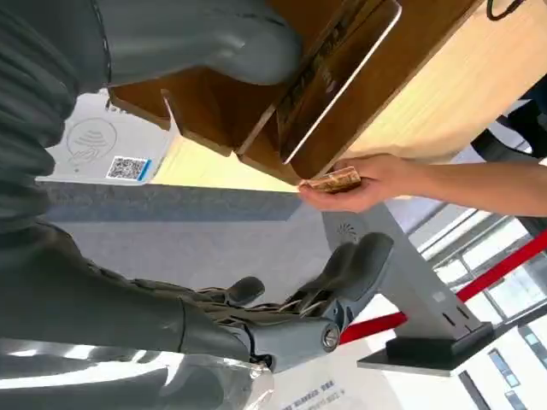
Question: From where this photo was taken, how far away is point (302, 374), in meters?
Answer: 3.561 meters.

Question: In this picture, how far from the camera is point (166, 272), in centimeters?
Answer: 214.1 centimeters.

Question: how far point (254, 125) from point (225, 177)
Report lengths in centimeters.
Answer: 22.0 centimeters.

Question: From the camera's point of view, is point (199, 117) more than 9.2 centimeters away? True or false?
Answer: True.

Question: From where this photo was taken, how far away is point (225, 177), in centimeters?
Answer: 36.3 centimeters.

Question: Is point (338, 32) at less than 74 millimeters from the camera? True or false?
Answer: False.

